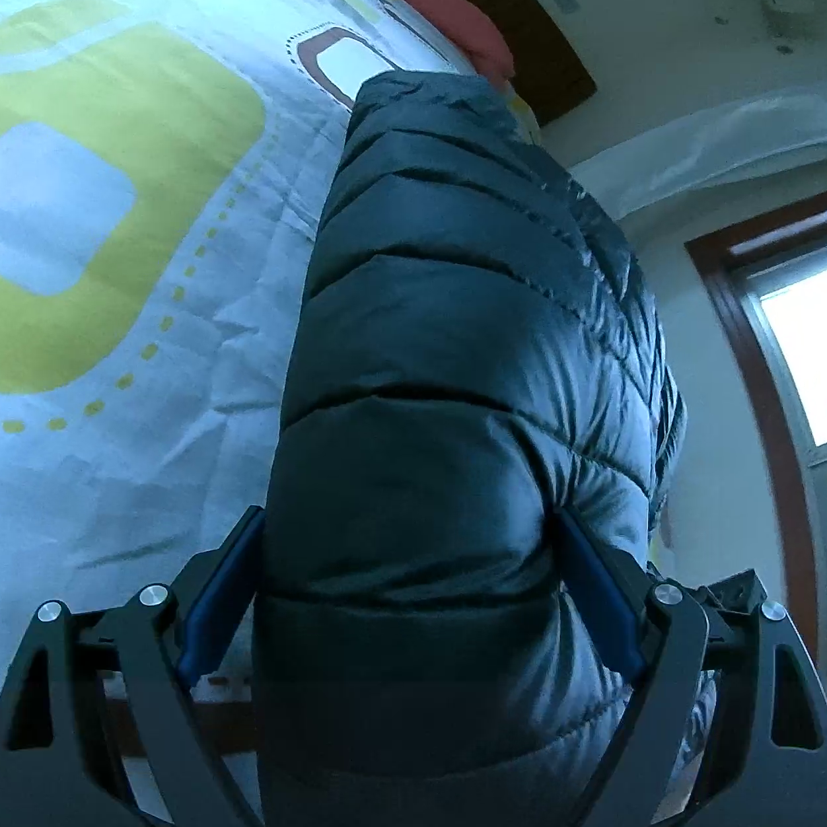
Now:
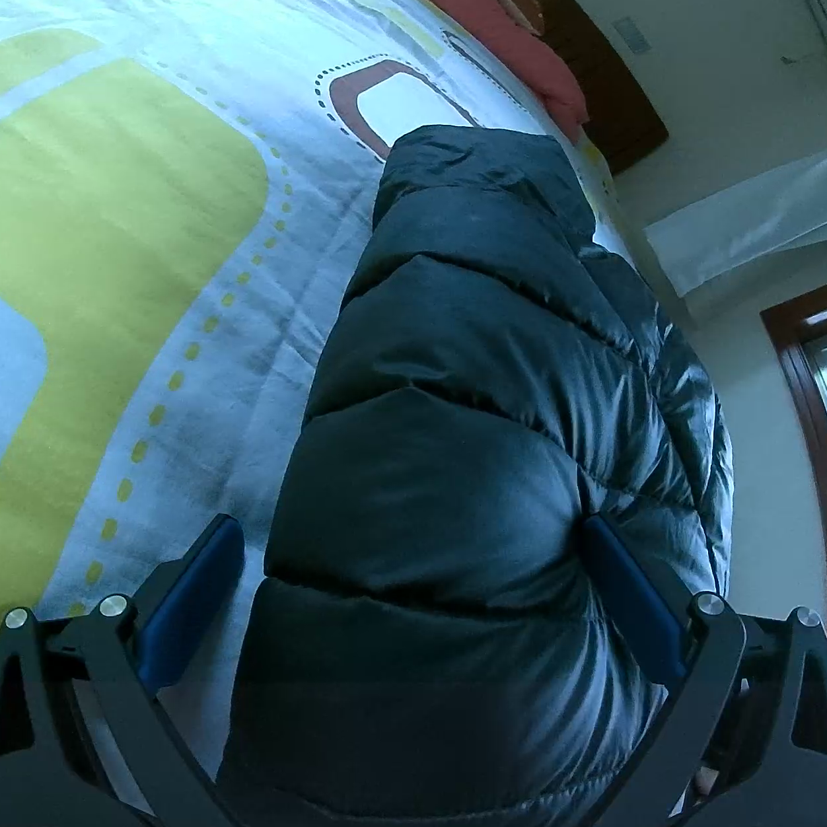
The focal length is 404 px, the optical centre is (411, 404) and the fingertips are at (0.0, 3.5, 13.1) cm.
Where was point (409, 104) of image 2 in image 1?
[355, 62]
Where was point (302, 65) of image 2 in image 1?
[273, 32]
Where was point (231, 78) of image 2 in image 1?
[227, 40]
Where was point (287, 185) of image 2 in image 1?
[277, 113]
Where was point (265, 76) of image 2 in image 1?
[249, 40]
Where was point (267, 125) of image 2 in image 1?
[255, 73]
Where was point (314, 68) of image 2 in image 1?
[283, 34]
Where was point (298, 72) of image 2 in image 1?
[272, 38]
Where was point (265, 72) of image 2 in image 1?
[248, 37]
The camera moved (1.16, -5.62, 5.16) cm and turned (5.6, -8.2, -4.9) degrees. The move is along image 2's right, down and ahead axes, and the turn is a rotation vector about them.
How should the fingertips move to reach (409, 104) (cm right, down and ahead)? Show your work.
Same point in image 1: (355, 62)
Lens distortion: too large to triangulate
Estimated depth ≈ 22.9 cm
Right of the camera ≈ -0.1 cm
Down from the camera ≈ -21.4 cm
Offset = (right, down, depth) − fingertips = (-0.1, -21.4, 22.9) − (0.0, 3.5, 13.1) = (-0.1, -24.9, 9.8) cm
Would closing now pinch that exact spot? no
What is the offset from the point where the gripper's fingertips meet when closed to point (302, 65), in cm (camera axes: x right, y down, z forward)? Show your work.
Same point in image 1: (273, 32)
Lens distortion: too large to triangulate
Estimated depth ≈ 15.4 cm
Right of the camera ≈ -5.9 cm
Down from the camera ≈ -18.3 cm
Offset = (right, down, depth) − fingertips = (-5.9, -18.3, 15.4) − (0.0, 3.5, 13.1) = (-5.9, -21.8, 2.3) cm
Would closing now pinch that exact spot? no
